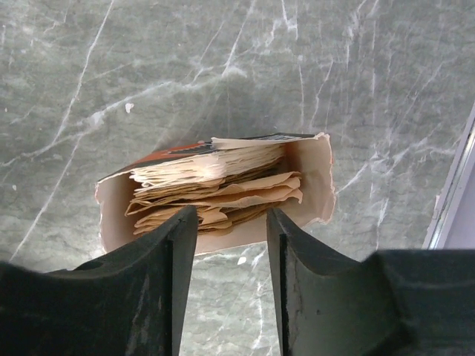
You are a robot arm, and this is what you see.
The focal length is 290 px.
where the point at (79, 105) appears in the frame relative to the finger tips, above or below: above
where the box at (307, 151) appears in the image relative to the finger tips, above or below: above
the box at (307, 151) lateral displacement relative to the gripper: right by 4.5 cm
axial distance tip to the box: 5.2 cm
